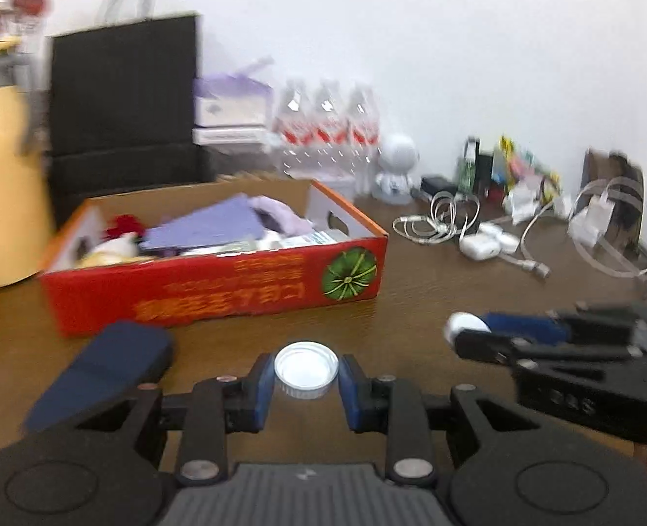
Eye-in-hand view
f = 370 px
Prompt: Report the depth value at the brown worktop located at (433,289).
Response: 40 centimeters.

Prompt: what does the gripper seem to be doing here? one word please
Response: grasping

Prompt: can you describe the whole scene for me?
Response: a brown table against a white wall holds an open red cardboard box full of odds and ends, with clear bottles and a black bag behind it. white cables and chargers are scattered on the right. in front, a dark gripper has a white cap between its fingertips, and another black gripper reaches in from the right side.

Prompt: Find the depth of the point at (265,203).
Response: 45 centimeters.

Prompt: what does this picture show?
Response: a black robot gripper with blue fingertips has a round white cap between its jaws, above a brown table with a red box and other clutter on it.

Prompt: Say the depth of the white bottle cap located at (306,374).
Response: 15 centimeters.

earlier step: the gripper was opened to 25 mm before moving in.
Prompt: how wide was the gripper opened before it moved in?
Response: 25 mm

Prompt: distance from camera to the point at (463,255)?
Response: 49 centimeters.

